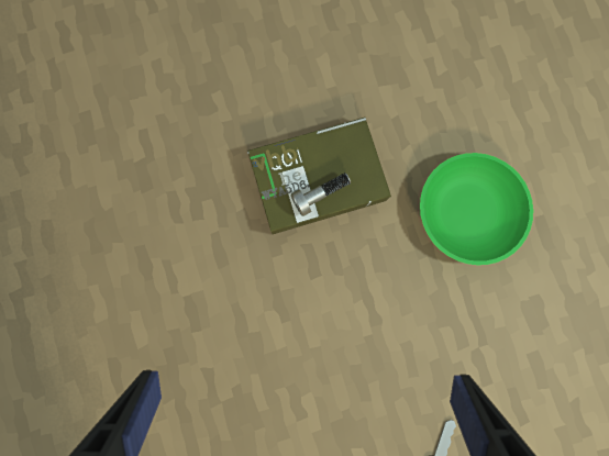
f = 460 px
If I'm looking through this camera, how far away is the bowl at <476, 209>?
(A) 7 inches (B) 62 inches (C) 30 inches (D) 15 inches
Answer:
D
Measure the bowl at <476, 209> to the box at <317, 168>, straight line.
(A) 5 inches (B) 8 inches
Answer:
A
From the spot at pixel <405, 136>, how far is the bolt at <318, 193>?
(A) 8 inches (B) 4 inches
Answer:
B
